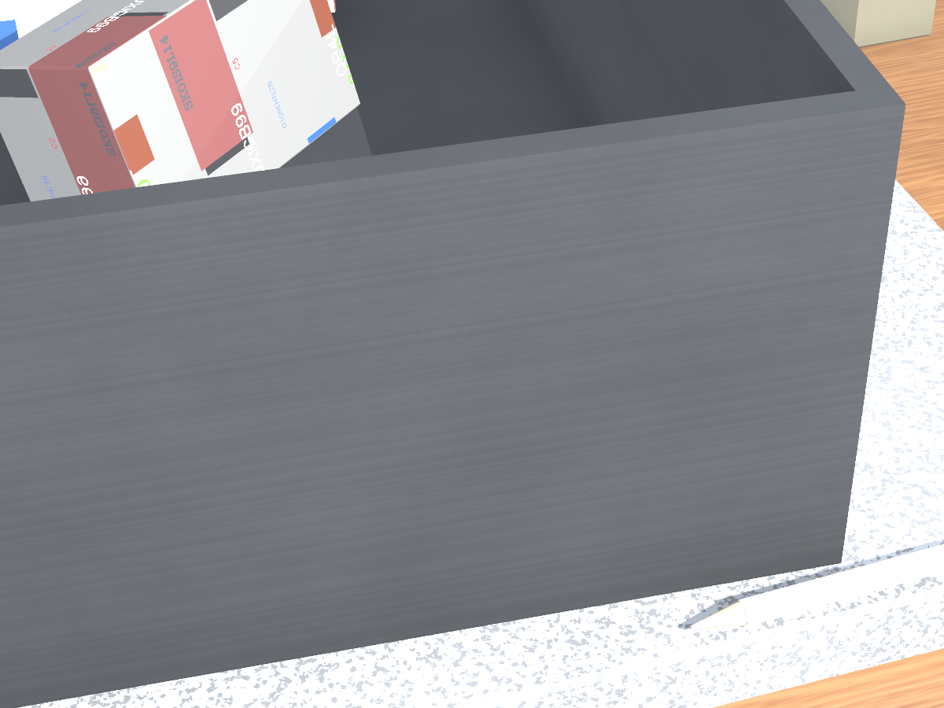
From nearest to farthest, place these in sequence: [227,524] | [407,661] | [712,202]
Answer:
[712,202] → [227,524] → [407,661]

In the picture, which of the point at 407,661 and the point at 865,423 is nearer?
the point at 407,661

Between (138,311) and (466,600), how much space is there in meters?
0.151

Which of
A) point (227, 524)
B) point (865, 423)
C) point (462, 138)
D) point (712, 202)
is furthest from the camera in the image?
point (462, 138)

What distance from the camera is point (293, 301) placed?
1.488 feet

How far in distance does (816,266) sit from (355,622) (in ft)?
0.580

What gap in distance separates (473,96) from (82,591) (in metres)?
0.375

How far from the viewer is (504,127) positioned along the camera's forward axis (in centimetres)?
78.0

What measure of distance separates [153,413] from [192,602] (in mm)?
73

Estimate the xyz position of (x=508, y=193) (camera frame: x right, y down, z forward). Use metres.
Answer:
(0.009, -0.042, 0.447)

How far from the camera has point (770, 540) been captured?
546 millimetres

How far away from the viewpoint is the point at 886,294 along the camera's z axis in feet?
2.216

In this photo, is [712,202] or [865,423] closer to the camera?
[712,202]

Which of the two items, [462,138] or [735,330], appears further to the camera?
[462,138]

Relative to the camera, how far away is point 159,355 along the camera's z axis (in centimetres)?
45.5

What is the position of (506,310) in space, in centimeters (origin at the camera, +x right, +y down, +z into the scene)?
(0.9, -1.2, 47.0)

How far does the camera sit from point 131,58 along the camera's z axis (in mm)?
606

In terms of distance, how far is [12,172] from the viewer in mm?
762

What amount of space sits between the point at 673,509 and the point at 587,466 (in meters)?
0.036

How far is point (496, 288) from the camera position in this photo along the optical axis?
46.5 centimetres

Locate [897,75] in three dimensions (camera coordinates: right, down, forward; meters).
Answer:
(0.586, -0.383, 2.372)

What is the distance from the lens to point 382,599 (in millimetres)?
527

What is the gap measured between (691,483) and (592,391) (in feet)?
0.173
